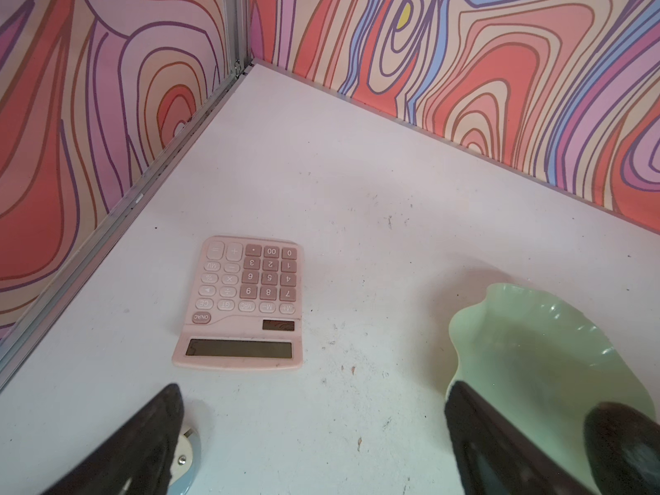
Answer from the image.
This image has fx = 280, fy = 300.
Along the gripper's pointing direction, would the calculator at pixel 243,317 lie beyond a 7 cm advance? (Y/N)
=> Y
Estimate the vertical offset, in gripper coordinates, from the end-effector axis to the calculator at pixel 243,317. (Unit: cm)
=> It's 10.6 cm down in the gripper's frame.
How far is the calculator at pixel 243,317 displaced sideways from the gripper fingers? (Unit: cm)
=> Should be 7.0 cm to the left.
